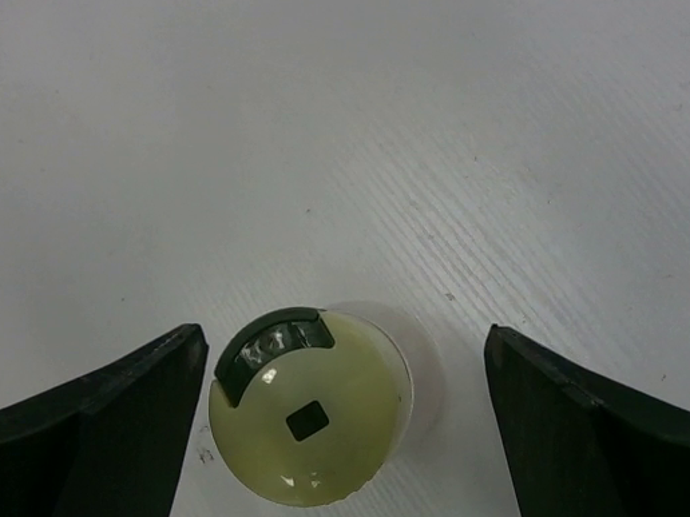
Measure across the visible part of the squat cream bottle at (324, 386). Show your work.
Real span ~ 4.4 cm
Opposite edges: (317, 311), (335, 501)
Span in pixels = sqrt((335 - 317)**2 + (501 - 311)**2) = 191 px
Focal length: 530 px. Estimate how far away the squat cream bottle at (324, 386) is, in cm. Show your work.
Distance = focal length * real span / span in pixels = 530 * 4.4 / 191 = 12.2 cm
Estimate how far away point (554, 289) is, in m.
0.214
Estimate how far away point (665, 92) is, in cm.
21.7
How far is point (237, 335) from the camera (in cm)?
12.9
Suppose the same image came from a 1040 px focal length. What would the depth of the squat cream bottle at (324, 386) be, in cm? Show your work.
Distance = focal length * real span / span in pixels = 1040 * 4.4 / 191 = 24.0 cm
